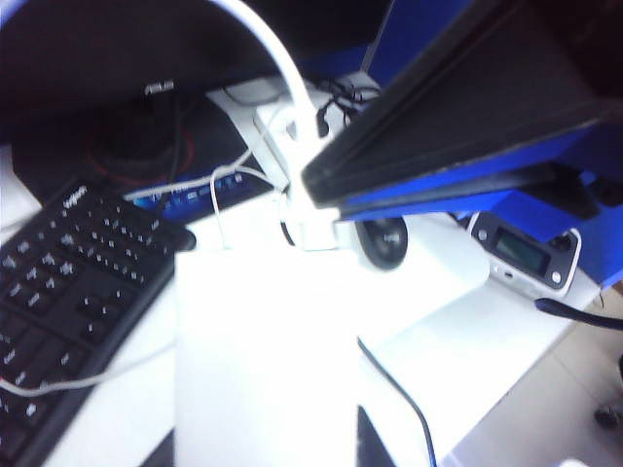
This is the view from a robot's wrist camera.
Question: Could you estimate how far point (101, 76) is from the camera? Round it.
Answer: About 39 cm.

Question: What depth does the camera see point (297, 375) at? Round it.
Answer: That's 9 cm.

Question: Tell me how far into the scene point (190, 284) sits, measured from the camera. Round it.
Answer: That's 9 cm.

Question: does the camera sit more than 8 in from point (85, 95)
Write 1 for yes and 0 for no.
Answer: 1

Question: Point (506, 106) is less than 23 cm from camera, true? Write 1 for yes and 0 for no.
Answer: 1

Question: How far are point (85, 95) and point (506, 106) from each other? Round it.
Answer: Close to 40 cm.

